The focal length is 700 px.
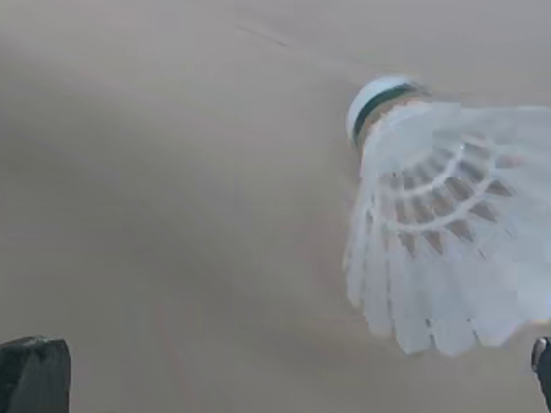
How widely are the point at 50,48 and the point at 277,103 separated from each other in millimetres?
77

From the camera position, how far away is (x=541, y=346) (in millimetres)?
103

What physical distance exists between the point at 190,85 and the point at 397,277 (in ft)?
0.309

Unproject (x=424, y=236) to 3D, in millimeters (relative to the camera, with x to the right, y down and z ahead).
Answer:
(36, 8, 170)

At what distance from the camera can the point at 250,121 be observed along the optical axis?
0.684 ft

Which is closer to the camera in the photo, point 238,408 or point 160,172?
point 238,408

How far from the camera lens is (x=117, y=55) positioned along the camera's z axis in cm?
22.9

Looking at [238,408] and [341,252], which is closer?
[238,408]

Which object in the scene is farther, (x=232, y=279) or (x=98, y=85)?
(x=98, y=85)

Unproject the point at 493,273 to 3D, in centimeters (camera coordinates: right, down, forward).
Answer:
(5.2, 1.6, 16.8)

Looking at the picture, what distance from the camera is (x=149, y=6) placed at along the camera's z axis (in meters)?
0.251

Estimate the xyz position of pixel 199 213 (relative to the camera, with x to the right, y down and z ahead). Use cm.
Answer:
(-2.0, 0.2, 18.0)

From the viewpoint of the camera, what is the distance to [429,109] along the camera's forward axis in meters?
0.181

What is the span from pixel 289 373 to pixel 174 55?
0.408 ft

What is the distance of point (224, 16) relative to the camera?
249 mm

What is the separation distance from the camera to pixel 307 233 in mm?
180

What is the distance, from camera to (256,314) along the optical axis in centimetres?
15.8

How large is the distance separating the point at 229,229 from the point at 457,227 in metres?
0.056

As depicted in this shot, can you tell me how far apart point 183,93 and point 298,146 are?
1.62 inches

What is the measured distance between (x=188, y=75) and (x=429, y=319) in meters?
0.111

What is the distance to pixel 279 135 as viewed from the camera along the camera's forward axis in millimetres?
205
